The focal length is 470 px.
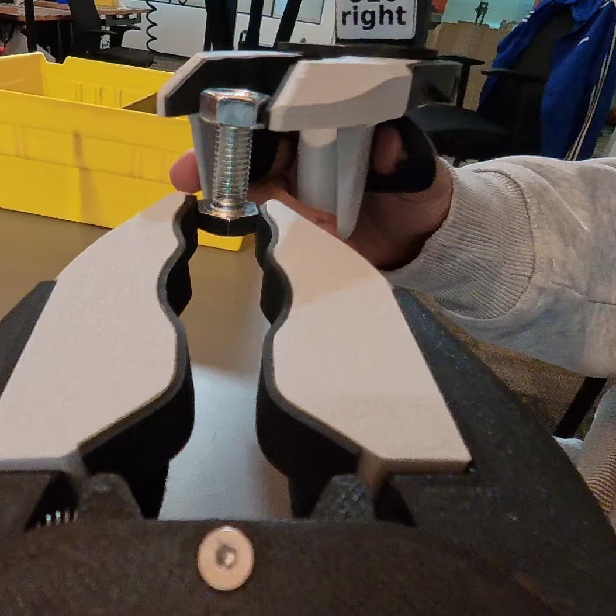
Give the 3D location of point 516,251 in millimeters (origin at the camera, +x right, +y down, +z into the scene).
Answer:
(109, -36, 274)

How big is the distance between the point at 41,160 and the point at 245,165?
0.29 metres

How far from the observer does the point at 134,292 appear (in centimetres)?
8.8

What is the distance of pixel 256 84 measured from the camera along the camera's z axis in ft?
0.52

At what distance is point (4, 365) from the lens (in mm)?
72

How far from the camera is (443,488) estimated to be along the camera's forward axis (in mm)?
68

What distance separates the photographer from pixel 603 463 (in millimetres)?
313

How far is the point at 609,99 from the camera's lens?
192.4 centimetres

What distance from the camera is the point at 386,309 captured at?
0.303 feet

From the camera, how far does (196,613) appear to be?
50mm

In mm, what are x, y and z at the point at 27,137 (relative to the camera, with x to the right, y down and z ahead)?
(-211, -129, 308)

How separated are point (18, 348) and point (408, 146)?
0.472 ft

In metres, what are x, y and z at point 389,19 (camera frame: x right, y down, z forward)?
(0.038, -0.140, 0.215)

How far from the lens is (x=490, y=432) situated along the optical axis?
7.5 centimetres
